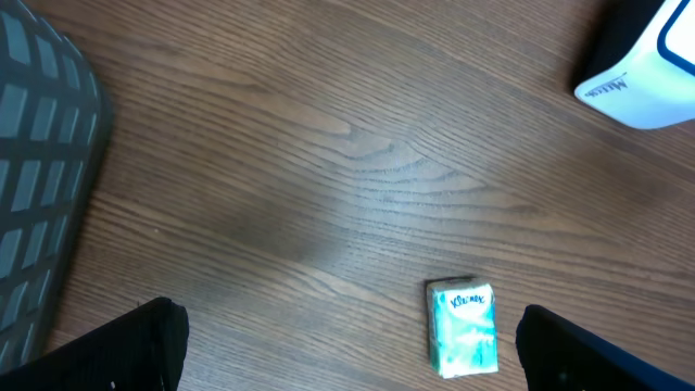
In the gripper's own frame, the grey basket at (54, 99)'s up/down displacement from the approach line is 3.8cm up.
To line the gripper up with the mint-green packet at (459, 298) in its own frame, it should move 9.0cm to the right and 12.7cm down.
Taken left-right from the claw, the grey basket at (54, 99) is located 15.2cm to the left.
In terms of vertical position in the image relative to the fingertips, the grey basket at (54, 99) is further up.
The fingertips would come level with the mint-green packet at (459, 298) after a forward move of 14.9cm.
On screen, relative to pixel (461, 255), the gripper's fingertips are lower.
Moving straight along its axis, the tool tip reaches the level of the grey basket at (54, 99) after 11.3cm.
